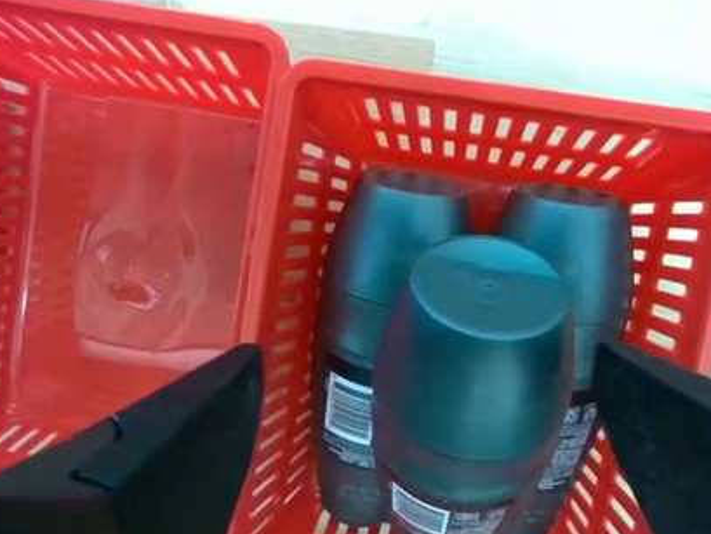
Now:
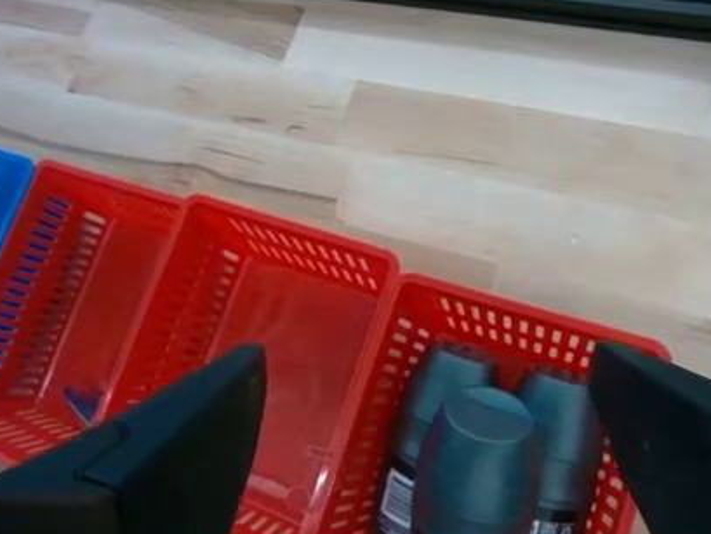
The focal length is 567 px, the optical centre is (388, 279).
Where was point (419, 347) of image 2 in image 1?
[341, 185]
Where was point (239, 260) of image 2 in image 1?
[29, 92]
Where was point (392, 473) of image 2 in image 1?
[332, 378]
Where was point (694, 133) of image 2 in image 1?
out of view
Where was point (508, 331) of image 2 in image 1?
[475, 139]
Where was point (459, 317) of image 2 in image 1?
[396, 128]
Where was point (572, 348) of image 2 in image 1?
[578, 152]
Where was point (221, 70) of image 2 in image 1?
out of view
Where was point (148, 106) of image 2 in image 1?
out of view
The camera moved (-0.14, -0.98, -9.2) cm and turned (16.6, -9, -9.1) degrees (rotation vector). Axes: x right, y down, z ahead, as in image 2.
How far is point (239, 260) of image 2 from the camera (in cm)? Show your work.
In image 1: (29, 92)
Lens distortion: small
With the camera's turn undone = (29, 92) rotated by (-16.6, 9, 9.1) degrees = (176, 229)
Shift in x = 176 - 239 = -63 px
Pixels from centre = 176 - 388 = -212 px
Depth = (focal length * move right - pixels from centre * move ahead) / shift = (567 * (-0.14) - (-212) * (-9.2)) / (-63) = (-79.38 - 1950.4) / (-63) = -2029.78 / (-63) = 32.2 cm
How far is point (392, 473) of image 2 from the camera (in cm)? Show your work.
In image 1: (332, 378)
Lens distortion: small
With the camera's turn undone = (332, 378) rotated by (-16.6, 9, 9.1) degrees = (390, 556)
Shift in y = 556 - 473 = 83 px
Pixels from centre = 556 - 279 = 277 px
Depth = (focal length * move down - pixels from centre * move ahead) / shift = (567 * (-0.98) - 277 * (-9.2)) / 83 = (-555.66 - (-2548.4)) / 83 = 1992.74 / 83 = 24.0 cm
